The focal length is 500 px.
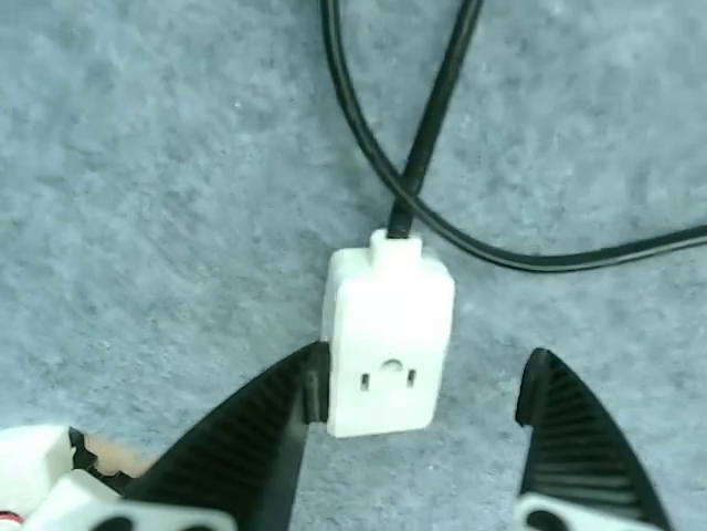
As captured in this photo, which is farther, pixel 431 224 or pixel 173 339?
pixel 173 339

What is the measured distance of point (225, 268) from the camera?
14.1 centimetres

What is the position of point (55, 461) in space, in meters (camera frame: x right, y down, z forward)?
(-0.114, 0.072, 0.183)

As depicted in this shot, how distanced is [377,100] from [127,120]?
62mm

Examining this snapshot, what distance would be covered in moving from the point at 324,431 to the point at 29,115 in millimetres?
127

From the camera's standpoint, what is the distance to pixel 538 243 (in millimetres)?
124

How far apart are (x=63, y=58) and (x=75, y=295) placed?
0.235ft

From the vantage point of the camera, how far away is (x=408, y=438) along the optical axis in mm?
167

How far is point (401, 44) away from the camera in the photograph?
0.104 meters

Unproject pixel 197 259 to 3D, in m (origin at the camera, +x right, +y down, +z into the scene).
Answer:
(-0.048, -0.002, 0.141)

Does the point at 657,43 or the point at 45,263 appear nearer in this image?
the point at 657,43

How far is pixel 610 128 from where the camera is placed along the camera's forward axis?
0.352ft

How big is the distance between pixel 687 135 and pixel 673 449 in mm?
101

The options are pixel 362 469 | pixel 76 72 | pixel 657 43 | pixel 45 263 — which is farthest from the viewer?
pixel 362 469

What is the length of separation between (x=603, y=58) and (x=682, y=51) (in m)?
0.015

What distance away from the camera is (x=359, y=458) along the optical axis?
0.176m

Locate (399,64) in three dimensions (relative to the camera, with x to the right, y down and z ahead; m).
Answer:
(0.007, -0.043, 0.106)

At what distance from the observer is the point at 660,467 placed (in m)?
0.160

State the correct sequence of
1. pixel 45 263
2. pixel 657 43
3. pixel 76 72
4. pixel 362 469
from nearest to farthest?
1. pixel 657 43
2. pixel 76 72
3. pixel 45 263
4. pixel 362 469

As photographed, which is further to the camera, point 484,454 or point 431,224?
point 484,454

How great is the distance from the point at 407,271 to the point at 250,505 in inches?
2.32

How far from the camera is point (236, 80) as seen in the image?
11.3 cm

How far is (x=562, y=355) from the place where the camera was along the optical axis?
14.1cm
